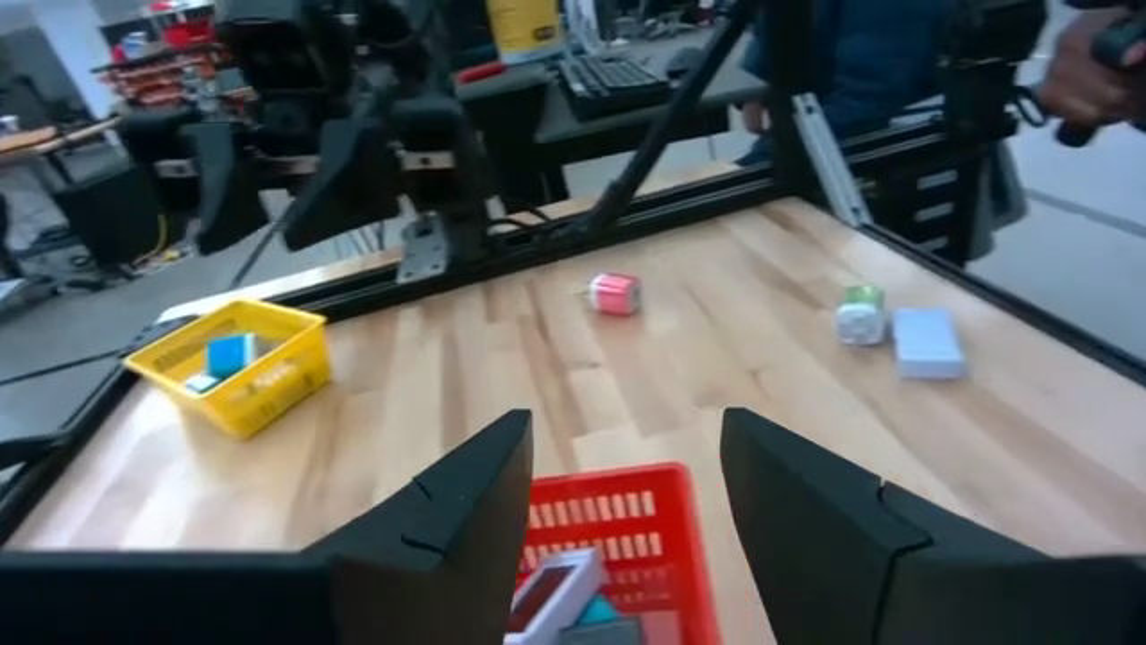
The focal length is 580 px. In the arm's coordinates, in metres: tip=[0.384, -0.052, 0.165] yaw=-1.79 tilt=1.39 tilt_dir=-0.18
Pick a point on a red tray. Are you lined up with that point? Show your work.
Red tray: pixel (631, 488)
Spot straight below the gripper: below the image
Error right in the image ≈ -0.012 m
Error up in the image ≈ 0.107 m
Image right, in the arm's axes = (cos(yaw), sin(yaw)) = (cos(-1.79), sin(-1.79)) = (-0.217, -0.976)
Image up, in the arm's axes = (-sin(yaw), cos(yaw)) = (0.976, -0.217)
Move = error right * image right + error up * image up = -0.012 * (-0.217, -0.976) + 0.107 * (0.976, -0.217) = (0.107, -0.012) m
Target = tip + move = (0.384, -0.052) + (0.107, -0.012) = (0.491, -0.064) m
Distance to move = sqrt(0.107^2 + (-0.012)^2) = 0.108 m
Lined up (within 0.02 m)? 0.108 >= 0.02, so no
